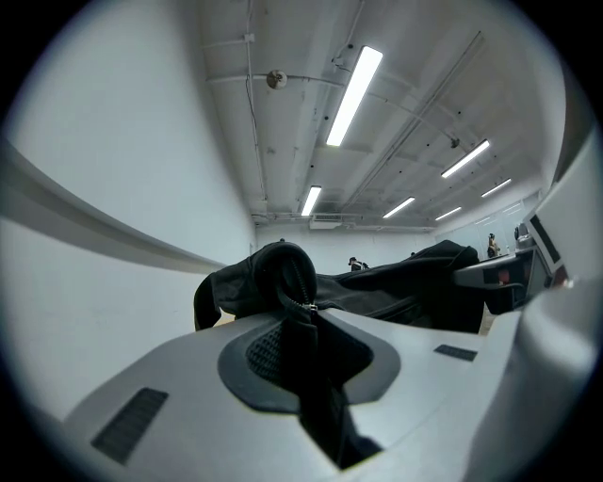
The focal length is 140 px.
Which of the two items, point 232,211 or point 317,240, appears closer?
point 232,211

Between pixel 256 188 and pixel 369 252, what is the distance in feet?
13.140

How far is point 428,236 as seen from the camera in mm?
5132

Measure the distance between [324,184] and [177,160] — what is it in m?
2.924

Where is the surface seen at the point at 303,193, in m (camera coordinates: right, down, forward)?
(0.087, -1.071, 3.207)

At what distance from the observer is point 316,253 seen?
4274 millimetres

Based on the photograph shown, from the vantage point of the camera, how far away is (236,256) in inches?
88.05

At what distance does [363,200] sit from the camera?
13.427 feet

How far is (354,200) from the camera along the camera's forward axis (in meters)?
3.646

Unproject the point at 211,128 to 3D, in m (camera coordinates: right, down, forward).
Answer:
(-0.982, -1.234, 1.182)

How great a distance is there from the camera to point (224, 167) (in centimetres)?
172.2

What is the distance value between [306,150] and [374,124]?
1197 millimetres

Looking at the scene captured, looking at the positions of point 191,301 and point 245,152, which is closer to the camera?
point 191,301

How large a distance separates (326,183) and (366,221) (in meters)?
2.044

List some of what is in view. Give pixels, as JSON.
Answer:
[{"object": "zippered fabric", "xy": [301, 299]}]

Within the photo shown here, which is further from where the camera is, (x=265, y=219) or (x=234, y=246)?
(x=265, y=219)

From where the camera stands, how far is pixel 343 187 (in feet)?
11.050

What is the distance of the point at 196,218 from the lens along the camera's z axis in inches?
43.64
